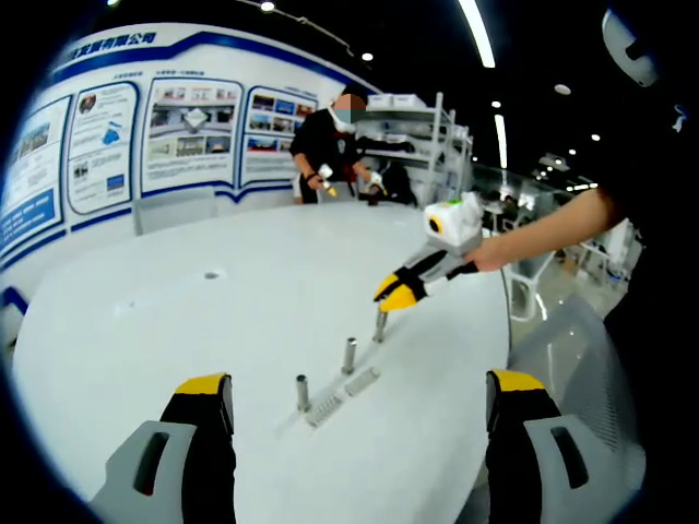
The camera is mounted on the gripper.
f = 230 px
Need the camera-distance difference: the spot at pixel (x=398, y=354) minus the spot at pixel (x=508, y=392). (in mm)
259 millimeters.
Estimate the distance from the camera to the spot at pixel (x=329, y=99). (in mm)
Depth: 2413 millimeters.
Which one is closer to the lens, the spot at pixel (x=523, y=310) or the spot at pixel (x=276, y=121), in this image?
The nearer one is the spot at pixel (x=523, y=310).
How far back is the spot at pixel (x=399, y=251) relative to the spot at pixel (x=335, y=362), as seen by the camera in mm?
Around 464 millimeters, I think.
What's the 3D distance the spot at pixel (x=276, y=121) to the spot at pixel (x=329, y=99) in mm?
Best guess: 872 millimeters.
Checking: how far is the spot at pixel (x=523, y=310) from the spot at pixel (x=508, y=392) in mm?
Roughly 1214 millimeters in a straight line.
